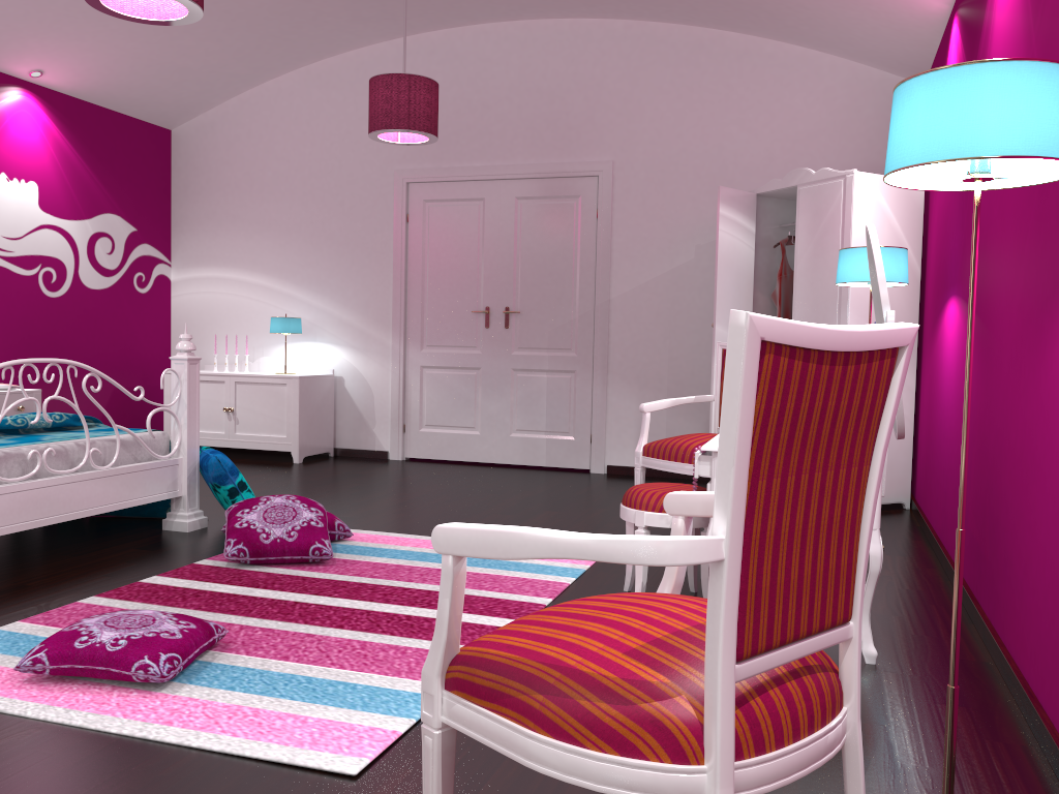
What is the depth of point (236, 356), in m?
6.82
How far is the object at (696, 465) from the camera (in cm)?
275.3
